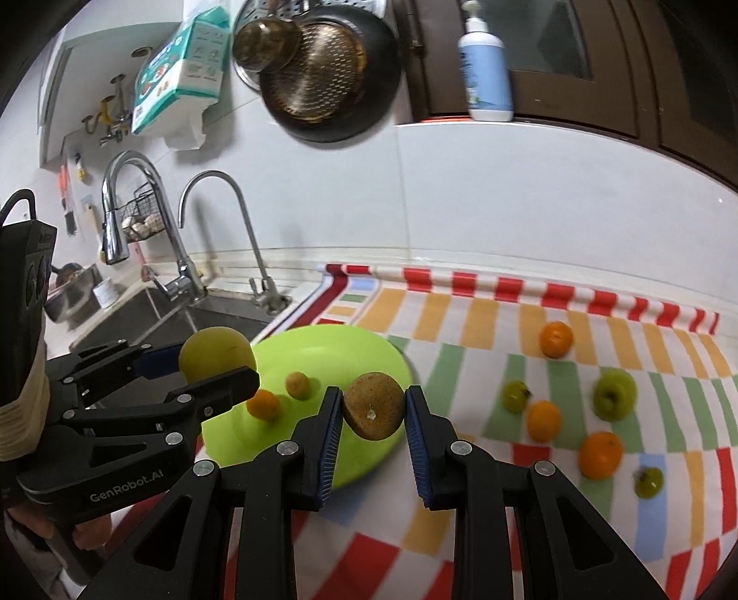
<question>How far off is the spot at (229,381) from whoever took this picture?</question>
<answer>approximately 13.1 cm</answer>
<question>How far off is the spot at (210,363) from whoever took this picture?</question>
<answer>approximately 13.6 cm</answer>
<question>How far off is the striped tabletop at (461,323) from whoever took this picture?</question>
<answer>approximately 35.2 cm</answer>
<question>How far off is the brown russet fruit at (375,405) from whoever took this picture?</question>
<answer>approximately 10.5 cm</answer>
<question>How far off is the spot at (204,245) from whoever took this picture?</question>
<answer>approximately 62.3 cm</answer>
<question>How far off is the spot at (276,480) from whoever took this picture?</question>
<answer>approximately 6.0 cm</answer>
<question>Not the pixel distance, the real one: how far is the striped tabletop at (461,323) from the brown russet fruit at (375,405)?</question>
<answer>approximately 27.2 cm</answer>
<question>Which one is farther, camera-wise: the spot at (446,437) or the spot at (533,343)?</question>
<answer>the spot at (533,343)</answer>
